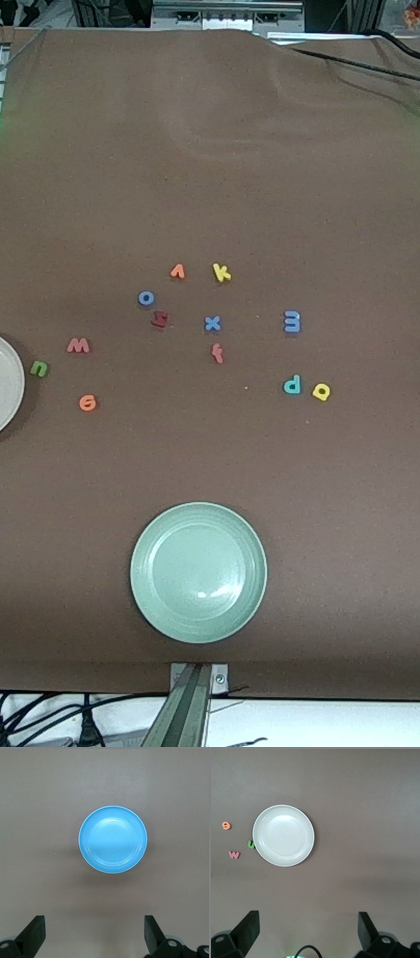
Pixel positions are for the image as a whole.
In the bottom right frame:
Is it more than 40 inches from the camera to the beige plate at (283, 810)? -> No.
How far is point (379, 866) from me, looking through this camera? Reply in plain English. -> About 22.4 inches.
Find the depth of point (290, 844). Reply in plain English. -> The depth is 22.4 inches.
